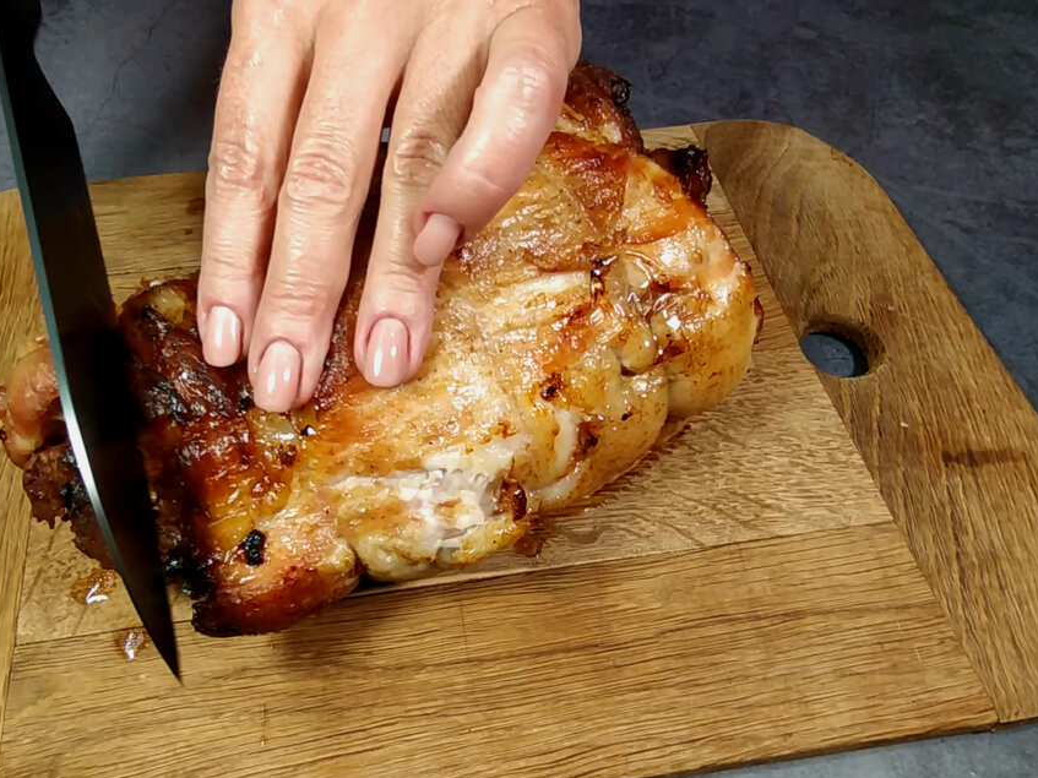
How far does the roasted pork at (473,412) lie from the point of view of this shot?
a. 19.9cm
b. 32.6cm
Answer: b
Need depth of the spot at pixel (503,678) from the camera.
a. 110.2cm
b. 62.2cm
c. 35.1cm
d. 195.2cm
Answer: c
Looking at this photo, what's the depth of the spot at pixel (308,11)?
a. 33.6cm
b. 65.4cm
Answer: a
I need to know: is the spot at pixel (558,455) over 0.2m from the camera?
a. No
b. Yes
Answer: b
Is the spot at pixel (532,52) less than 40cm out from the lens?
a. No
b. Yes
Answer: b
